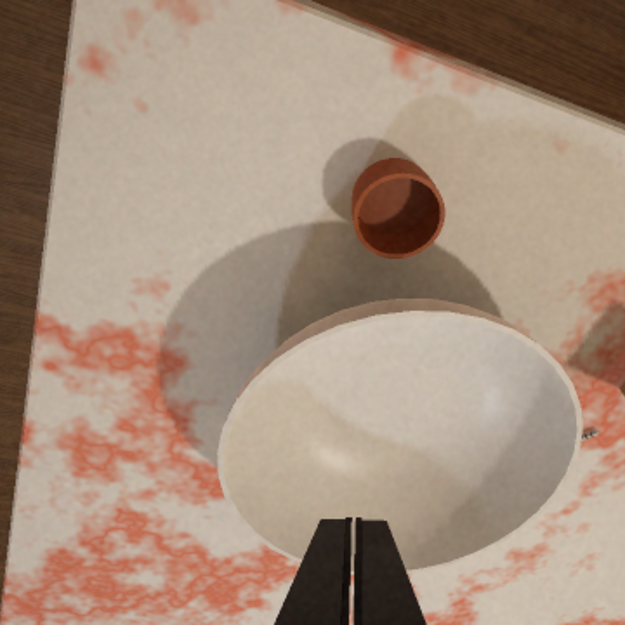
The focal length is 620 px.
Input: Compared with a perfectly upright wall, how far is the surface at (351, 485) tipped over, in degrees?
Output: 52
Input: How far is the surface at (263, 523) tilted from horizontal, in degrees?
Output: 75
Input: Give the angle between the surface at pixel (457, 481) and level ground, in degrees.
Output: 43
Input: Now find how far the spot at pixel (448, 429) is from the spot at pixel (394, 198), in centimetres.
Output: 15.9
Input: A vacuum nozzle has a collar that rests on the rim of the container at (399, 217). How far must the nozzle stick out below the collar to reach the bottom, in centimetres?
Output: 2.1
